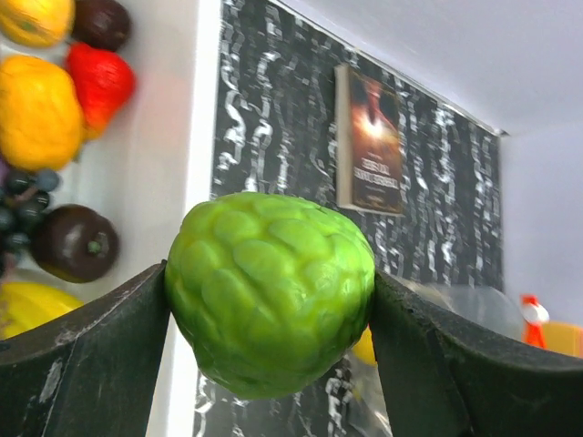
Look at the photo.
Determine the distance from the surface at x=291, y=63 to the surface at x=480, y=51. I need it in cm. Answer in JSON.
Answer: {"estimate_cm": 34.2}
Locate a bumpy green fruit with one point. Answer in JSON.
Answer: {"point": [269, 289]}
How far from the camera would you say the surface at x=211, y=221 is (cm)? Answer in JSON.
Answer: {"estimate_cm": 12.2}
